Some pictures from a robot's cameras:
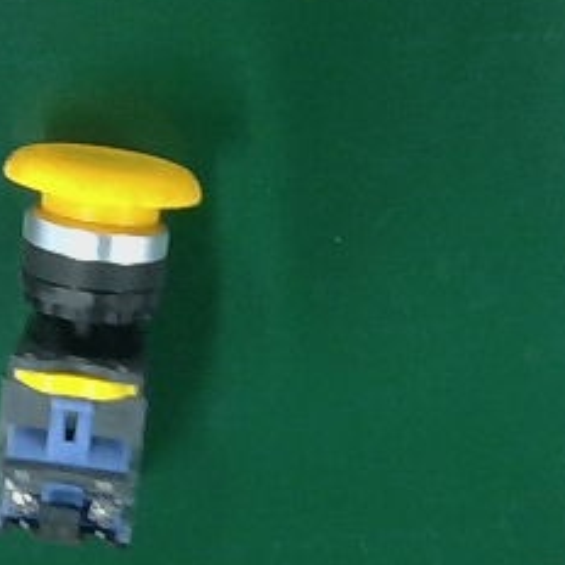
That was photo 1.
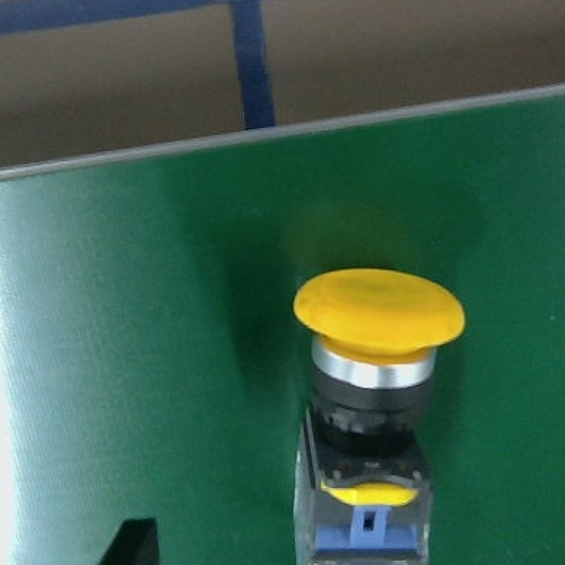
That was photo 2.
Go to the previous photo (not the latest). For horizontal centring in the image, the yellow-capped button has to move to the right.
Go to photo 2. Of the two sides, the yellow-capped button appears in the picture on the right.
